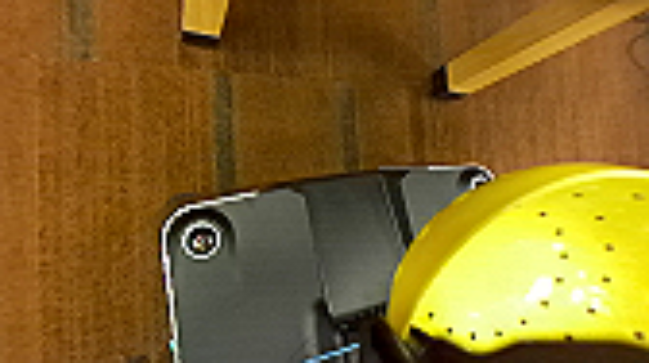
How distant is the surface at (x=137, y=287) from the surface at (x=133, y=187)? No need to be exact.
Answer: 0.21 m
Now find how far the surface at (x=86, y=279) is from the surface at (x=596, y=121). No need to be exact.
Answer: 1.66 m
Range to the surface at (x=133, y=187)? No need to be exact.
Answer: 0.75 m
What depth does the camera see the surface at (x=596, y=121) at? No need to be exact.
Answer: 1.31 m
depth check: the surface at (x=283, y=167) beyond the surface at (x=137, y=287)?
Answer: yes
If I drew a straight line from the surface at (x=164, y=71) to the surface at (x=338, y=283), how long would it be? No need to be exact.
Answer: 0.60 m
Who's closer to the camera, the surface at (x=86, y=279) or the surface at (x=338, y=283)?
Answer: the surface at (x=338, y=283)
the depth at the surface at (x=164, y=71)? No need to be exact.
Answer: 0.79 m
